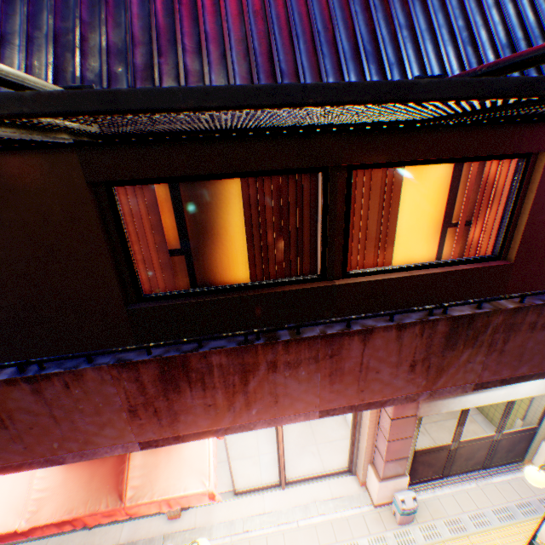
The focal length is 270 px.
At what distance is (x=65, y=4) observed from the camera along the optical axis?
1.92 meters

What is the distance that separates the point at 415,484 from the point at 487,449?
1.79m

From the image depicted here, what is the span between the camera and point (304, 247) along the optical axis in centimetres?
414

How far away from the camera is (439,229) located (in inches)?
184

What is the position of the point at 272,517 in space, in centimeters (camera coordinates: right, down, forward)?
(1, 518, 577)

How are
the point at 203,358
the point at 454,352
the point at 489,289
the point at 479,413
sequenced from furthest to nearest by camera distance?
the point at 479,413
the point at 489,289
the point at 454,352
the point at 203,358

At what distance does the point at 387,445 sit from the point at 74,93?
638cm

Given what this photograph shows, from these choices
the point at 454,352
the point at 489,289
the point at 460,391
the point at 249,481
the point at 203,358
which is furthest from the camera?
the point at 249,481

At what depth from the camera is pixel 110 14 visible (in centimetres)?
194

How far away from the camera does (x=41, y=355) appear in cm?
379

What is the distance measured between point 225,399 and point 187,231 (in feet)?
7.91

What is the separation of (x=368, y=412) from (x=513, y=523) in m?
3.78

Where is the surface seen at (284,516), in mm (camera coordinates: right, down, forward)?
(261, 5166, 5770)

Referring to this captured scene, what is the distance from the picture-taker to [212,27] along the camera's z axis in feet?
6.58

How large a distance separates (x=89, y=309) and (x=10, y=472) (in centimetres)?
179

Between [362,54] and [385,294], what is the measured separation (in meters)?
3.16

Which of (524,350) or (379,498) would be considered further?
(379,498)

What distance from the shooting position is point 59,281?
3428 mm

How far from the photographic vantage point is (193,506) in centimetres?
604

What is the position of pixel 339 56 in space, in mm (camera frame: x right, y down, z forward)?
(498, -1609, 2031)

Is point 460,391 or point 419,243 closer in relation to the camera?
point 460,391

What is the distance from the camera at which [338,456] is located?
271 inches

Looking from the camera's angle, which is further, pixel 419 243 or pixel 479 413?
pixel 479 413
